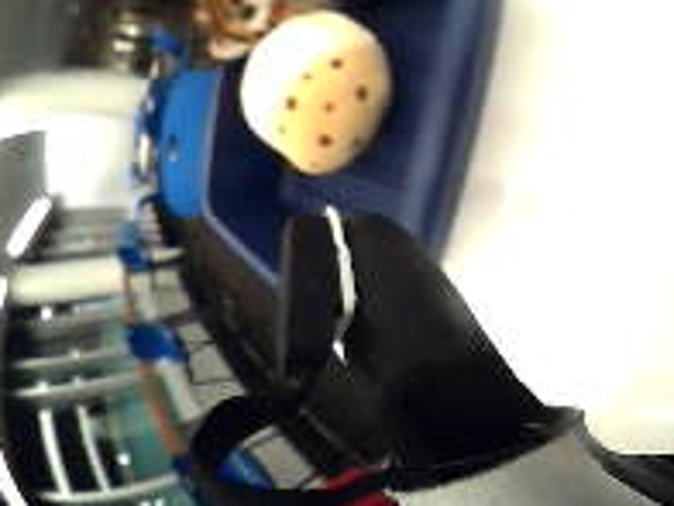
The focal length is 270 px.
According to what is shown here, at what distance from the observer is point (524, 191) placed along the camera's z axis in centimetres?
16.0

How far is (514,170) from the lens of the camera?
6.33 inches

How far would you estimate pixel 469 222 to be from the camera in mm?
194

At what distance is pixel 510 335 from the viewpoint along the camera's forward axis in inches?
7.73

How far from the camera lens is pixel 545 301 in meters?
0.17

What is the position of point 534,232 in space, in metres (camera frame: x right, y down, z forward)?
(0.140, -0.006, 0.164)

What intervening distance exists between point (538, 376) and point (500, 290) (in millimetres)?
90

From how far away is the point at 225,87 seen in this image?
21.5 cm

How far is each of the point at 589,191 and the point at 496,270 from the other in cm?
8.9

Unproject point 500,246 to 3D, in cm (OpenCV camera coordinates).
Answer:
(12.2, 0.1, 18.3)

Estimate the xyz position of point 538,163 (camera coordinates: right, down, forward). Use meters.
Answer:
(0.140, -0.053, 0.148)

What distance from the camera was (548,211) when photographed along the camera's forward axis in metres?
0.15

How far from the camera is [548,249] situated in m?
0.16

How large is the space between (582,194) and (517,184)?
0.05m

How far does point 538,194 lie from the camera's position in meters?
0.15
